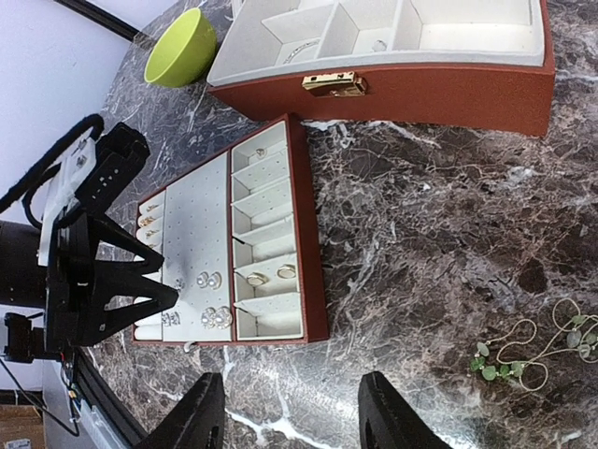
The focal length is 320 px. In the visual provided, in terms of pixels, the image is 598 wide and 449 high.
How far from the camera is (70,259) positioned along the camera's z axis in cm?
16.0

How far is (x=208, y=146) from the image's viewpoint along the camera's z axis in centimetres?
31.2

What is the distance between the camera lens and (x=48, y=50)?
21.68 inches

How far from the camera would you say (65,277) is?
153 mm

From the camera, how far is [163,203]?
0.973ft

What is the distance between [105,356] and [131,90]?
1.576 ft

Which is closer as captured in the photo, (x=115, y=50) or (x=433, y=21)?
(x=433, y=21)

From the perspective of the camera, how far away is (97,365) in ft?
1.248

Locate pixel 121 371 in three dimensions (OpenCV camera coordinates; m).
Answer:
(-0.208, 0.181, 0.331)

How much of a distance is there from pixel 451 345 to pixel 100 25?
38.61 inches

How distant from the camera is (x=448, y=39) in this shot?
175 mm

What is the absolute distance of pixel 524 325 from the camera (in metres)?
0.124

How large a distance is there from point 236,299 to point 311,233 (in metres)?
0.068

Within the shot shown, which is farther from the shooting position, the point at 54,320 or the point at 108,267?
the point at 108,267

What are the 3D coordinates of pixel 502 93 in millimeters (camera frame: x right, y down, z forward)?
(99, -61, 118)

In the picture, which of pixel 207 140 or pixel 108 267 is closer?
pixel 108 267

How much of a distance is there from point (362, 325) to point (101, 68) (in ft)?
2.860
